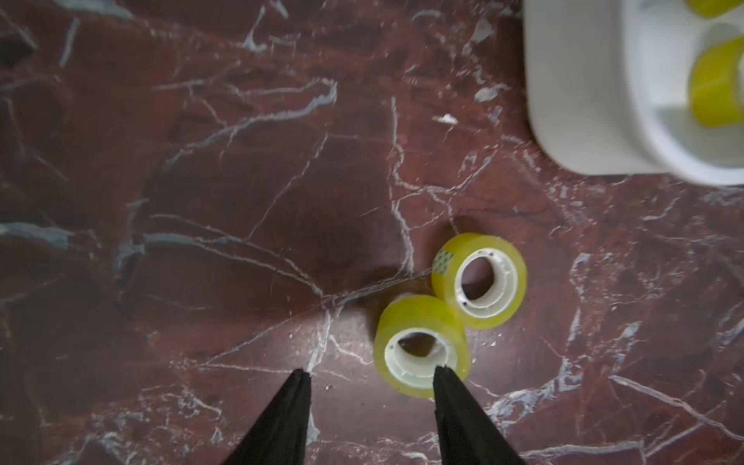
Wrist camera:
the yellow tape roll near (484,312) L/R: right
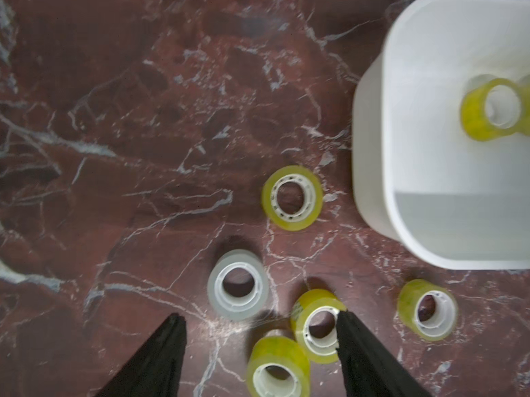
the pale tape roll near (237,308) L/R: left
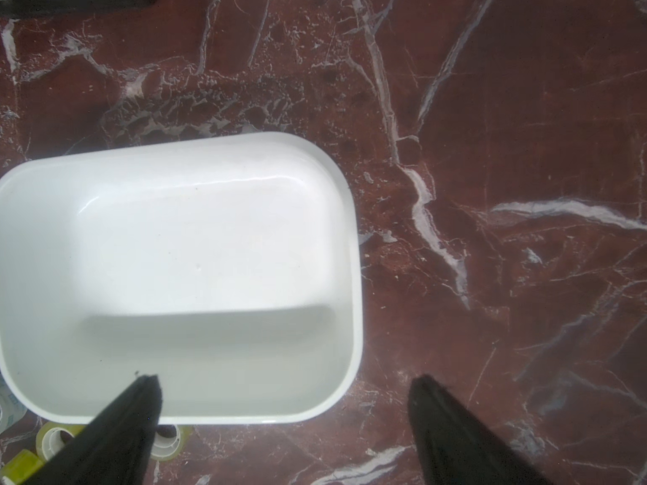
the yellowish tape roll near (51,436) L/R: left
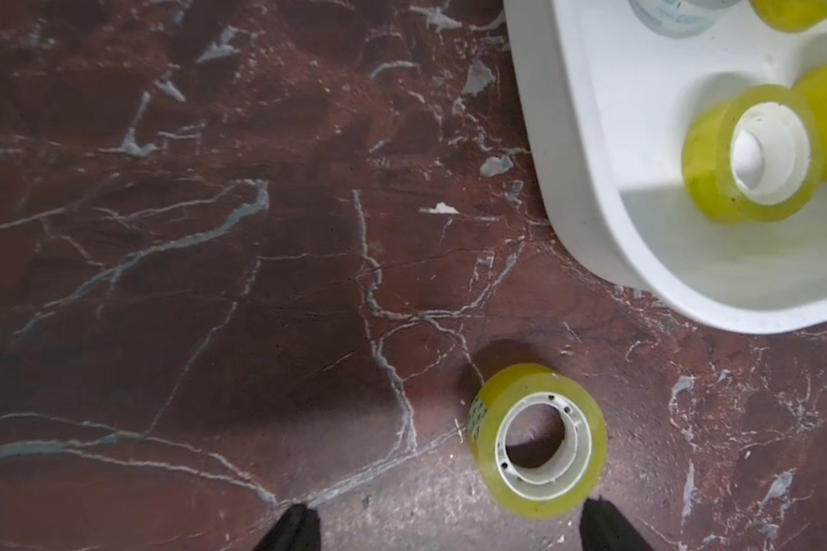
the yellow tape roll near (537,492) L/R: right
